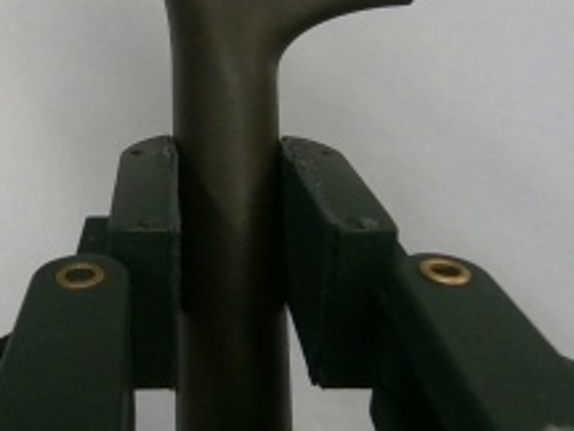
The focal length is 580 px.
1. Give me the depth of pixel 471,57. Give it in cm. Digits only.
21.3
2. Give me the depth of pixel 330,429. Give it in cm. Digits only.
14.9
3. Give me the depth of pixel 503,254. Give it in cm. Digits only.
18.1
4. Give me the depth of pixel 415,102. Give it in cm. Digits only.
19.9
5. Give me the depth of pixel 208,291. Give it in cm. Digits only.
9.4
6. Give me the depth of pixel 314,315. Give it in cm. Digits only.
8.4
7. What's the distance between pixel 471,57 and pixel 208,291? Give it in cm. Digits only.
15.7
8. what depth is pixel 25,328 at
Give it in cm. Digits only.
6.0
